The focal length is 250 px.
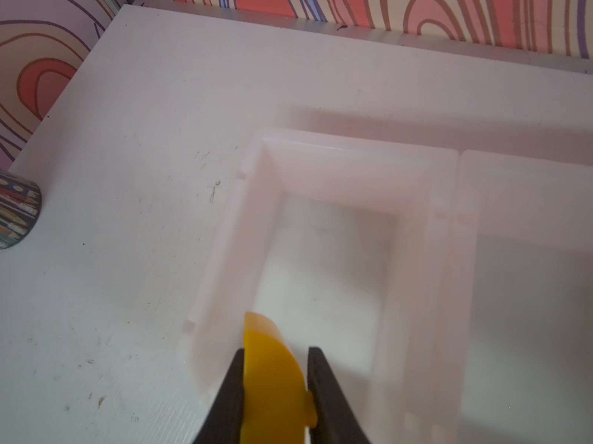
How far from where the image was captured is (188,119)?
27.9 centimetres

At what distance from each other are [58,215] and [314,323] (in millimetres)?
315

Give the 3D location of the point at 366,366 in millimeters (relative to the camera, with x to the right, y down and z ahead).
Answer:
(48, 96, 182)

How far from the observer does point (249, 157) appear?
0.524 feet

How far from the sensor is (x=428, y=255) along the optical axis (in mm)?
127

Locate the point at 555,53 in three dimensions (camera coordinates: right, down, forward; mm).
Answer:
(238, -146, 255)

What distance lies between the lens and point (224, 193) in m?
0.244

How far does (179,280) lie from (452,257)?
21.1 cm

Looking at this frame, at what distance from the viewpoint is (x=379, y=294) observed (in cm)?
19.4

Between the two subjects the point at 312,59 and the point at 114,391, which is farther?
the point at 312,59

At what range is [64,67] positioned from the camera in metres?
0.370

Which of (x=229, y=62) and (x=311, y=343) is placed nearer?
(x=311, y=343)

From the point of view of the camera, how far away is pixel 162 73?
0.309 m

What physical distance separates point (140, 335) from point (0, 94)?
0.400 m

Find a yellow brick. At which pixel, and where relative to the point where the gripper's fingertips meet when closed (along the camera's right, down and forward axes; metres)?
(271, 369), offset (0.002, -0.008, -0.019)

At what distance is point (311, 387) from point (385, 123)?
22.4 centimetres

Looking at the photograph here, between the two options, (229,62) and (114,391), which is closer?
(114,391)

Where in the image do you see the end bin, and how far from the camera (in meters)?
(355, 150), 0.151 meters

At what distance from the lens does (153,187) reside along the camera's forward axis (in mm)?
259
